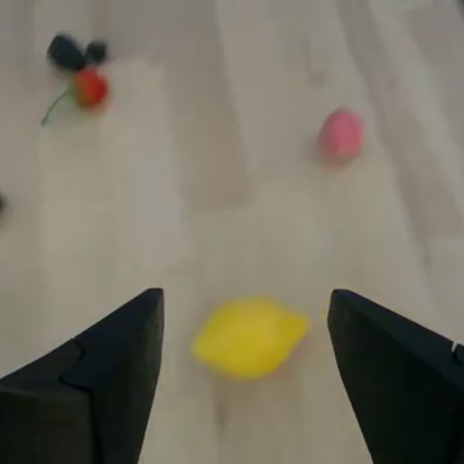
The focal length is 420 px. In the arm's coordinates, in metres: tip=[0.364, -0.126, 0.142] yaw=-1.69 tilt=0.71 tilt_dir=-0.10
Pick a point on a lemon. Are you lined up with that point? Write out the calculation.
Lemon: pixel (250, 338)
Spot straight below the gripper: (224, 350)
Error right in the image ≈ 0.014 m
Error up in the image ≈ 0.006 m
Image right, in the arm's axes = (cos(yaw), sin(yaw)) = (cos(-1.69), sin(-1.69)) = (-0.119, -0.993)
Image up, in the arm's axes = (-sin(yaw), cos(yaw)) = (0.993, -0.119)
Move = error right × image right + error up × image up = 0.014 × (-0.119, -0.993) + 0.006 × (0.993, -0.119) = (0.004, -0.015) m
Target = tip + move = (0.364, -0.126) + (0.004, -0.015) = (0.368, -0.141) m
Length of the move = √(0.004² + (-0.015)²) = 0.016 m
Lined up (within 0.02 m)? 0.016 < 0.02, so yes
